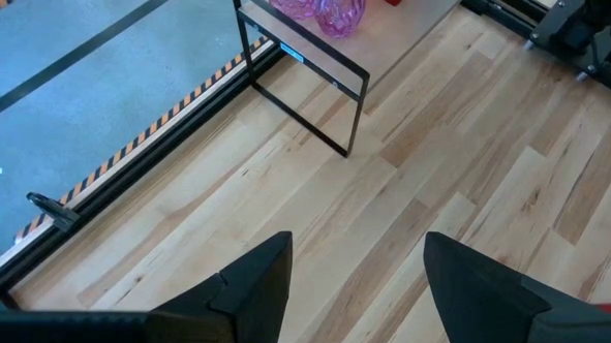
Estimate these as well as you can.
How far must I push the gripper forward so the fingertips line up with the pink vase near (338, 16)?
Estimated 32.6 centimeters.
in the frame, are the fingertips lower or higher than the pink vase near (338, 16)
In the frame, the fingertips appear lower than the pink vase near (338, 16).
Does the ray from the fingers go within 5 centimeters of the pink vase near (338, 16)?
no
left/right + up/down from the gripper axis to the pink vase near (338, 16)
Move the gripper 0.5 centimeters left and 11.1 centimeters up.
